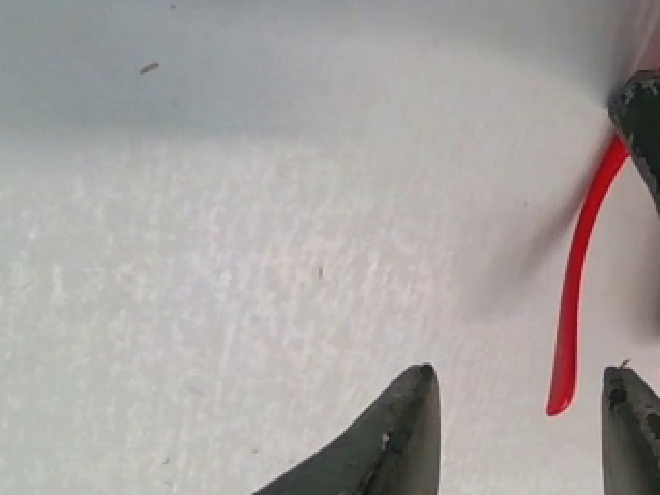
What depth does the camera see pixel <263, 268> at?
about 7.4 in
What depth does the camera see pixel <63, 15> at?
about 6.0 in
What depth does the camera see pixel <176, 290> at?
about 7.2 in
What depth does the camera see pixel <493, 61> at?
about 7.4 in
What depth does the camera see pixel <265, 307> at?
about 7.6 in
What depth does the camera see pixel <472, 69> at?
about 7.3 in
